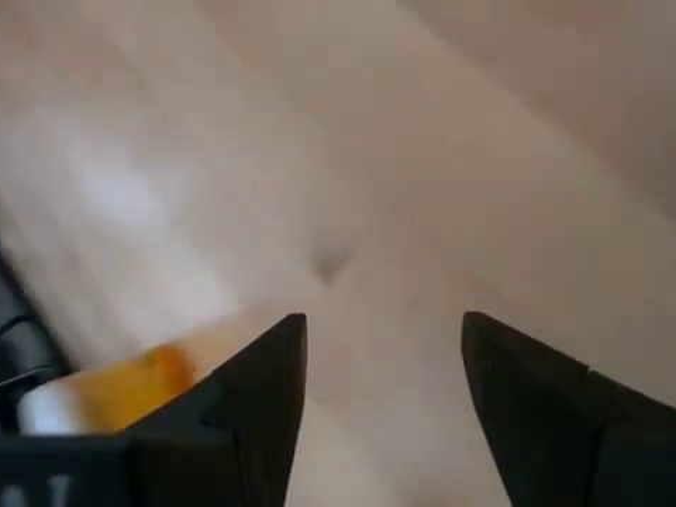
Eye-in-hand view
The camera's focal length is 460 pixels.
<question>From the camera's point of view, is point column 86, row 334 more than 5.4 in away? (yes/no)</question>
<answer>Yes</answer>
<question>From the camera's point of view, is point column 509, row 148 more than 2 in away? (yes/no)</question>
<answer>Yes</answer>
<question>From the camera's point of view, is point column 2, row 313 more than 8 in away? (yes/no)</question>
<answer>Yes</answer>
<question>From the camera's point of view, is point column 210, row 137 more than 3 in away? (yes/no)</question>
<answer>Yes</answer>
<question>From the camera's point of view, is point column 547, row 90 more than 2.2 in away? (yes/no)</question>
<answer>Yes</answer>
